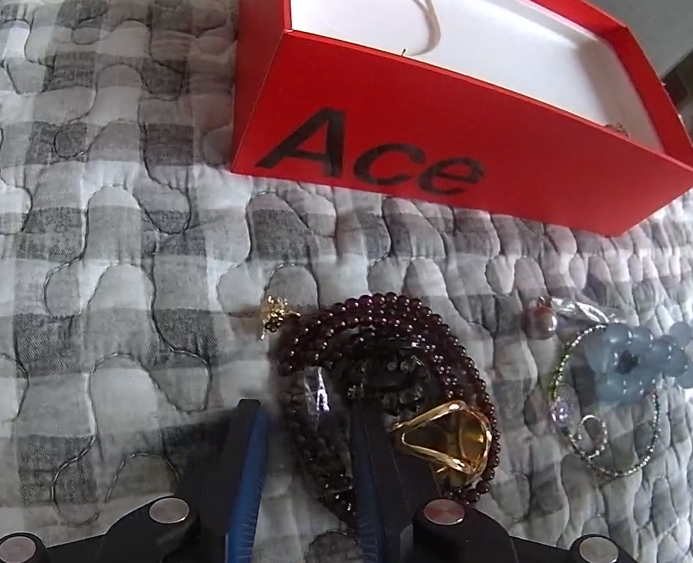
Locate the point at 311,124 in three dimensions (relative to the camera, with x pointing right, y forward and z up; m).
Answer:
(-0.009, 0.131, 0.042)

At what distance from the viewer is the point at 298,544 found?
11.1 cm

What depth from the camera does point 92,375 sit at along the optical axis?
4.23 inches

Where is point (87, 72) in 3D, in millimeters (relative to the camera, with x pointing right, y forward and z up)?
(-84, 139, 69)

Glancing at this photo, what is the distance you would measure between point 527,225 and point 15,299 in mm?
181

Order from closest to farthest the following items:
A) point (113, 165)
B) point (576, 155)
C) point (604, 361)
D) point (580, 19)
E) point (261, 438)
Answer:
1. point (261, 438)
2. point (113, 165)
3. point (576, 155)
4. point (604, 361)
5. point (580, 19)

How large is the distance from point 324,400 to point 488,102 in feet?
0.294

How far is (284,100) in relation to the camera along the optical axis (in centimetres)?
12.1

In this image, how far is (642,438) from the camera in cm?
17.4

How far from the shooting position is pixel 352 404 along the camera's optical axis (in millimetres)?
121

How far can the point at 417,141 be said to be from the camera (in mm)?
142

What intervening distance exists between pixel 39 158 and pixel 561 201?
18.1cm

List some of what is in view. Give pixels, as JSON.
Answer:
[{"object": "gold ring", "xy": [449, 440]}, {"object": "dark garnet bead strand", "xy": [380, 338]}]

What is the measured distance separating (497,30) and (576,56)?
0.048 m

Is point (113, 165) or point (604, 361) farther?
point (604, 361)

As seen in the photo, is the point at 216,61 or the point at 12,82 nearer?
the point at 12,82

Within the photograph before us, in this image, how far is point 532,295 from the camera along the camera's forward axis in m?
0.177

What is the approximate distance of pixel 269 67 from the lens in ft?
0.362
